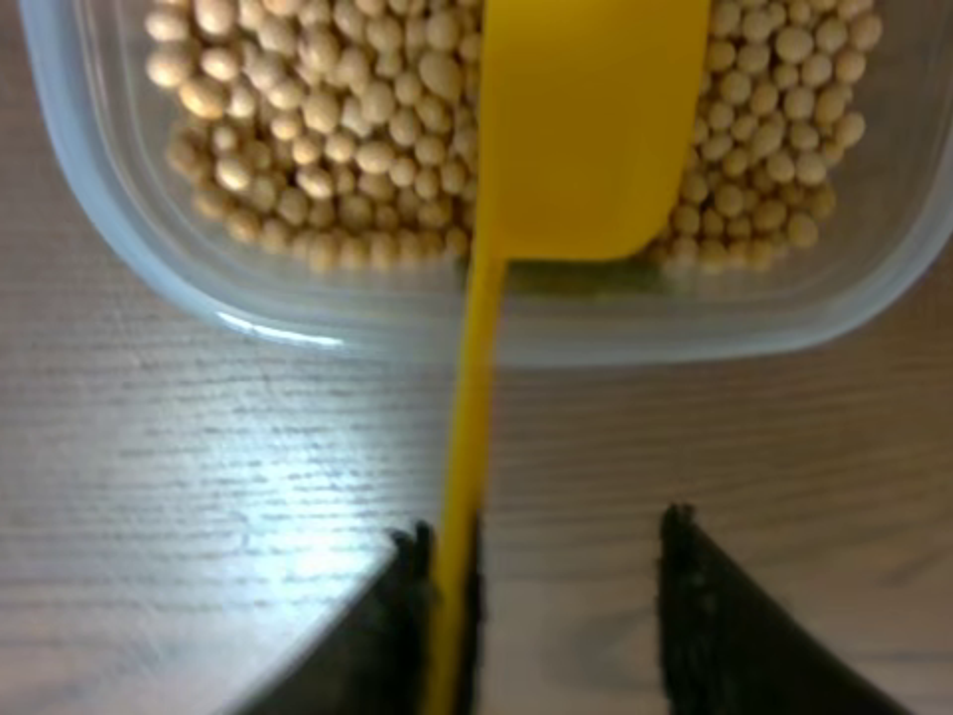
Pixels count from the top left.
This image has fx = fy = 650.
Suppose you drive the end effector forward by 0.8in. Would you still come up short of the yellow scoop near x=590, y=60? Yes.
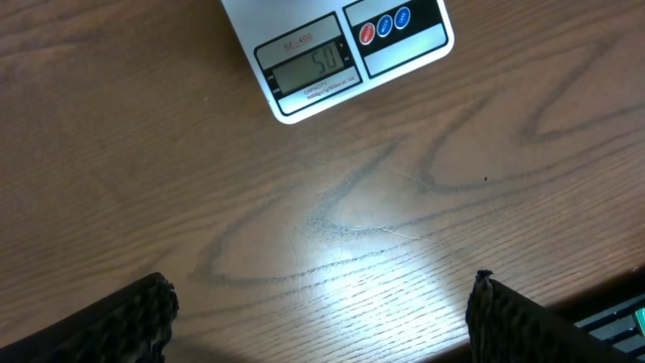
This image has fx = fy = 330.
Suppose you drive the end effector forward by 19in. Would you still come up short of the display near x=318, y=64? No.
